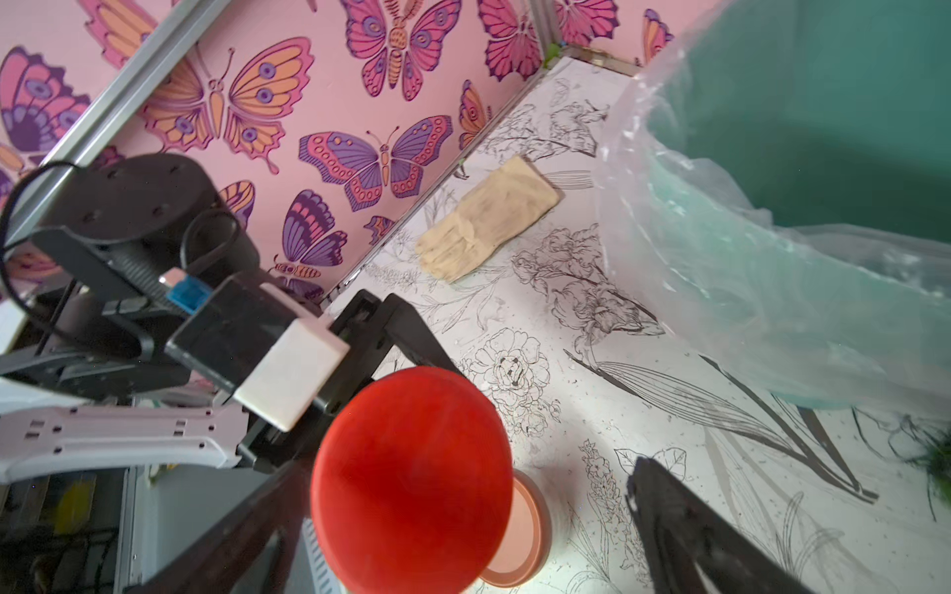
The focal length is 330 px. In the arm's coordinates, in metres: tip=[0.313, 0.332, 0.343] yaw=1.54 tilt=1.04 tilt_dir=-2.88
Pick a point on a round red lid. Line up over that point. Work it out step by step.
Round red lid: pixel (411, 485)
Spot straight below the gripper: (487, 483)
Gap right in the picture ≈ -0.020 m
Gap up in the picture ≈ -0.001 m
Picture right, in the arm's axes = (cos(yaw), sin(yaw)) = (cos(1.54), sin(1.54)) = (0.031, 1.000)
Picture up, in the arm's axes = (-sin(yaw), cos(yaw)) = (-1.000, 0.031)
Move = gap right * picture right + gap up * picture up = -0.020 * (0.031, 1.000) + (-0.001) * (-1.000, 0.031) = (0.000, -0.020) m
Goal = tip + move = (0.313, 0.332) + (0.000, -0.020) = (0.313, 0.312) m
Length of the move = sqrt(0.000^2 + (-0.020)^2) = 0.02000 m
Lined up before moving (within 0.02 m)? 0.02000 >= 0.02, so no
